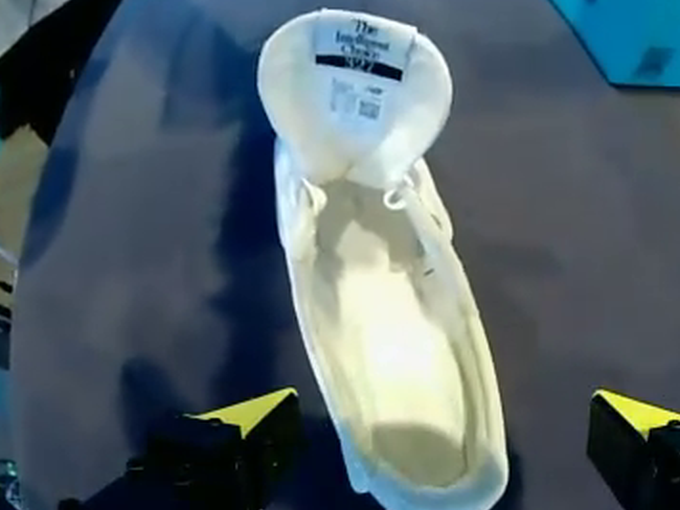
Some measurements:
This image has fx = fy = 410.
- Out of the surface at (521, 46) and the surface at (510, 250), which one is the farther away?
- the surface at (521, 46)
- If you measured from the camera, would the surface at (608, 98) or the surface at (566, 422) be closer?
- the surface at (566, 422)
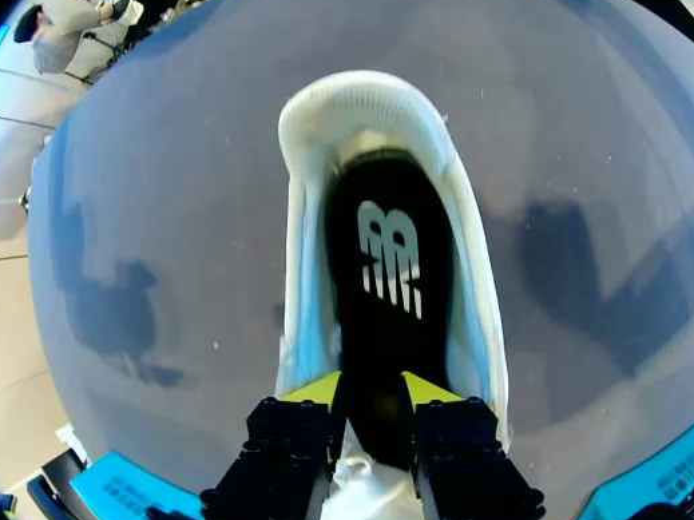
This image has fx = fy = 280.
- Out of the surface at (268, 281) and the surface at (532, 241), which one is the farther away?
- the surface at (268, 281)
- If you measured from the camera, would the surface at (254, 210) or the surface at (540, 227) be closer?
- the surface at (540, 227)
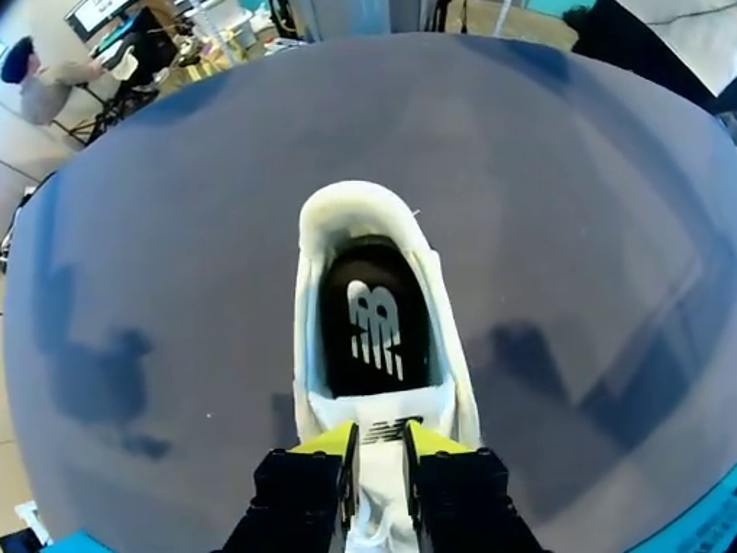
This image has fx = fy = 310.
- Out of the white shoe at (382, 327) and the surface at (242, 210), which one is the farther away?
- the surface at (242, 210)
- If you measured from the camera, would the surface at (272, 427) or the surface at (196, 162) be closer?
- the surface at (272, 427)
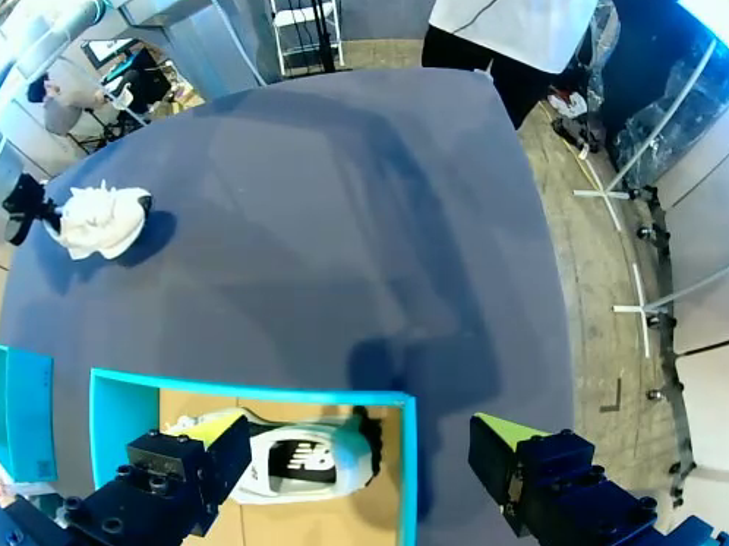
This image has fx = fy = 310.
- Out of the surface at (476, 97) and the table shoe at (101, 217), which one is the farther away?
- the surface at (476, 97)
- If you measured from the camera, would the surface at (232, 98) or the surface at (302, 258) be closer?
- the surface at (302, 258)
